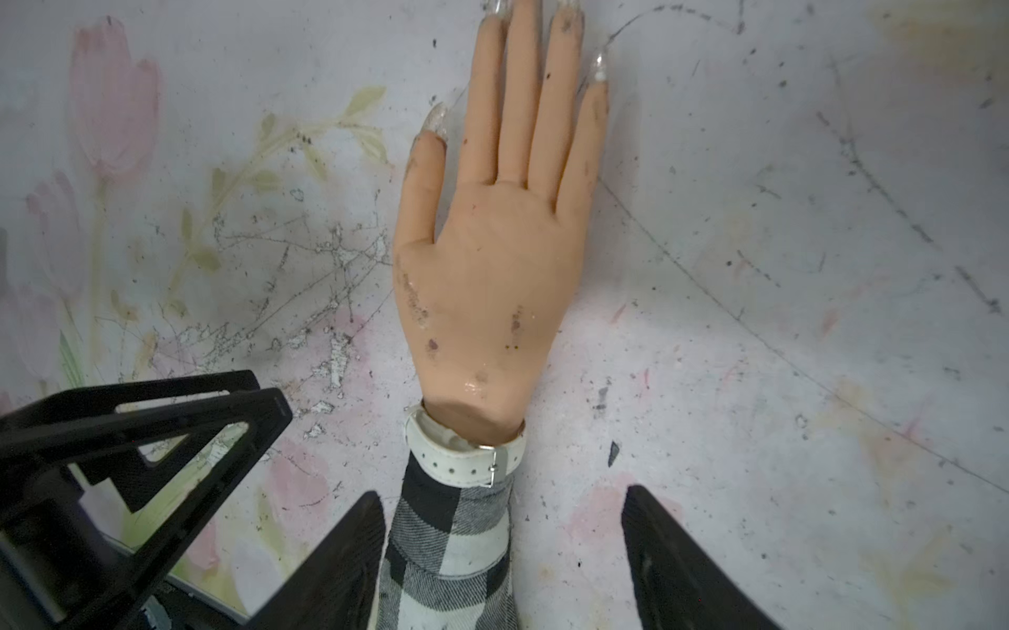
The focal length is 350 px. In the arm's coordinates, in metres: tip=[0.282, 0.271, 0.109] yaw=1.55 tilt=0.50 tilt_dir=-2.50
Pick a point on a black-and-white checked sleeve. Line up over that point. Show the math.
Black-and-white checked sleeve: at (446, 565)
Spot straight below the gripper: (559, 401)
Gap right in the image: about -0.037 m
Gap up in the image: about -0.054 m
Image right, in the arm's axes = (cos(yaw), sin(yaw)) = (cos(1.55), sin(1.55)) = (0.021, 1.000)
Image up, in the arm's axes = (-sin(yaw), cos(yaw)) = (-1.000, 0.021)
Move = gap right * image right + gap up * image up = -0.037 * (0.021, 1.000) + (-0.054) * (-1.000, 0.021) = (0.053, -0.038) m
Target = tip + move = (0.282, 0.271) + (0.053, -0.038) = (0.335, 0.233) m
Length of the move = sqrt(0.053^2 + (-0.038)^2) = 0.065 m
Lined up to begin with (within 0.02 m)? 0.065 >= 0.02, so no
